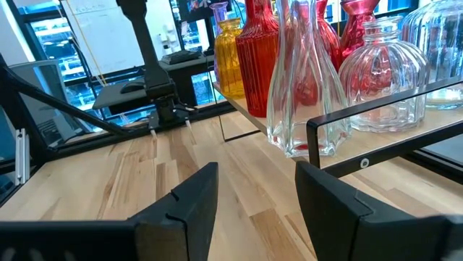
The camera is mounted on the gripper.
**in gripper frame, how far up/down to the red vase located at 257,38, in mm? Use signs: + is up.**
60

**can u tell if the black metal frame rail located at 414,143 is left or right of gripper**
right

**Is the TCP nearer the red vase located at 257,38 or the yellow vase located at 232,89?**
red vase

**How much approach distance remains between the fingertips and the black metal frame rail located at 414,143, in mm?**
60

